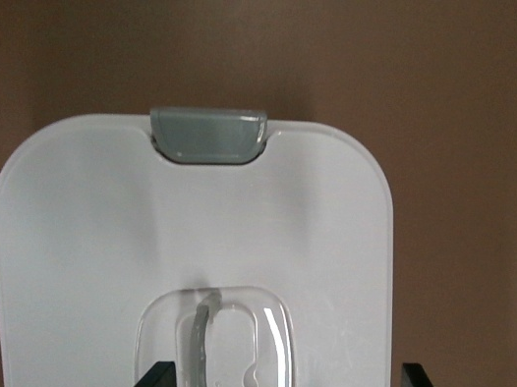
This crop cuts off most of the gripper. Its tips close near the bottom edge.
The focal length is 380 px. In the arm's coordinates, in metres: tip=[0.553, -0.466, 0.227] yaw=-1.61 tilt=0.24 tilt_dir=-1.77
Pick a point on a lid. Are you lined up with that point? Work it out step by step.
Lid: at (118, 236)
Where the gripper would land: (266, 322)
Error right in the picture ≈ -0.082 m
Error up in the picture ≈ 0.060 m
Picture right, in the arm's axes = (cos(yaw), sin(yaw)) = (cos(-1.61), sin(-1.61)) = (-0.039, -0.999)
Picture up, in the arm's axes = (-sin(yaw), cos(yaw)) = (0.999, -0.039)
Move = error right × picture right + error up × picture up = -0.082 × (-0.039, -0.999) + 0.060 × (0.999, -0.039) = (0.063, 0.080) m
Target = tip + move = (0.553, -0.466) + (0.063, 0.080) = (0.616, -0.386) m
Distance to move = √(0.063² + 0.080²) = 0.102 m
Lined up (within 0.02 m)? 0.102 ≥ 0.02, so no
